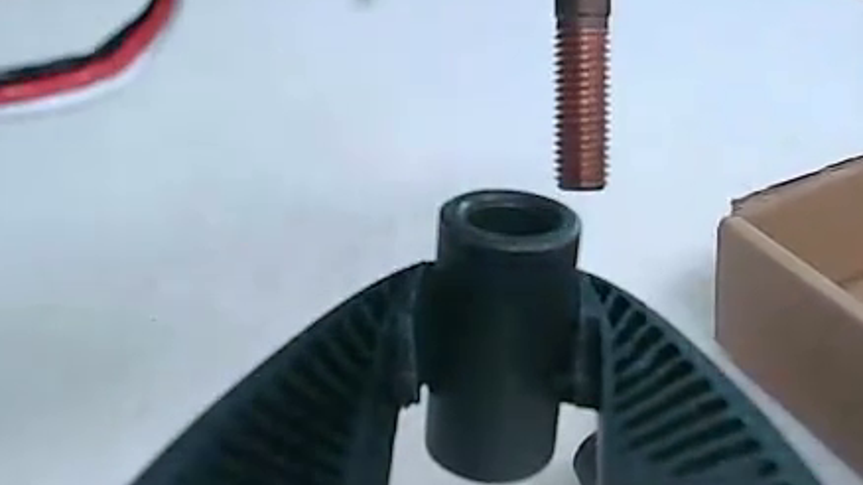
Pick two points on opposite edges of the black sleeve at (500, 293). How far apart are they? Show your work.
True size ≈ 4.1 cm
Edge pixels: (485, 482), (509, 189)
Size in the image = √((509 − 485)² + (482 − 189)²) = 294 px
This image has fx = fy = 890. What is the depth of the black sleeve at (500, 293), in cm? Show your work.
Distance = focal length × true size ÷ size in the image = 890 × 4.1 ÷ 294 = 12.4 cm
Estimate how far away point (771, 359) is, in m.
0.206
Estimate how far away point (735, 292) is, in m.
0.210
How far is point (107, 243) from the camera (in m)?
0.271
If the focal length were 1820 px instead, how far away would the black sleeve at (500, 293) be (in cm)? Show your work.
Distance = focal length × true size ÷ size in the image = 1820 × 4.1 ÷ 294 = 25.4 cm
